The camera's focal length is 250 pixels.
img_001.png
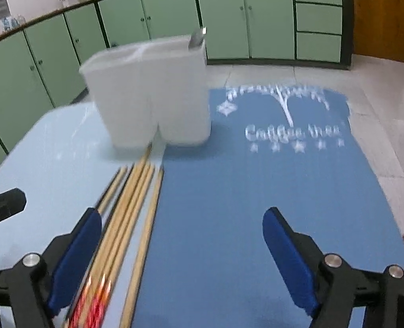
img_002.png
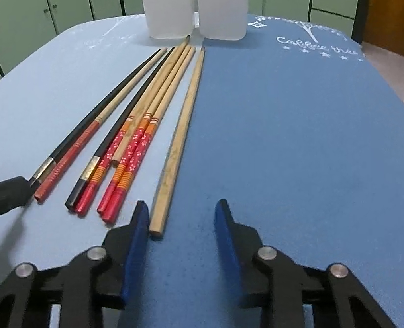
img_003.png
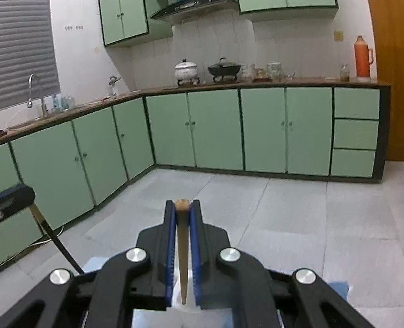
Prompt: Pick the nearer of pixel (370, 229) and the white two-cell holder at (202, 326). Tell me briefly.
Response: The white two-cell holder at (202, 326), it seems.

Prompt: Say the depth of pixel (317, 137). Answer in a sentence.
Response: Pixel (317, 137) sits about 171.7 cm away.

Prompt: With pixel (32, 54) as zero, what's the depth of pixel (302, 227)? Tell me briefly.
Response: Around -23.0 cm, I think.

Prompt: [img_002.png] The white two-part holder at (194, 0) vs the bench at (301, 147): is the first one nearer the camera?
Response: Nope

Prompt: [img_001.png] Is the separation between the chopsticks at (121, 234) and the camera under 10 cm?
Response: Nope

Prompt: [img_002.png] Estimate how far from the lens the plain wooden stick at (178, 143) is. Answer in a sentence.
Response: The plain wooden stick at (178, 143) sits about 16.1 cm away.

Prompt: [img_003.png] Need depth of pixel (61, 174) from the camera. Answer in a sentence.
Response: That's 148.8 cm.

